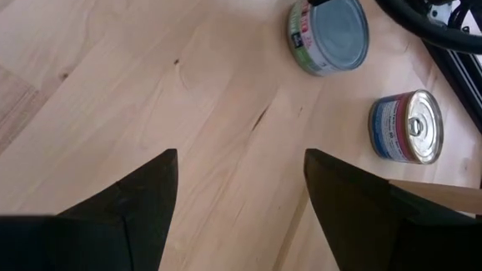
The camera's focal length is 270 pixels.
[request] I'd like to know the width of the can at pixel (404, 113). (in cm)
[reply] approx. 9.0 cm
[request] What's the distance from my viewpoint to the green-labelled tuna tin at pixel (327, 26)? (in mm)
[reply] approx. 244 mm
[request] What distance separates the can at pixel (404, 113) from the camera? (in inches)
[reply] approx. 11.3 in
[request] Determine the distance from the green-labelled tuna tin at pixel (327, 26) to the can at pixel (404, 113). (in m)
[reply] approx. 0.135 m
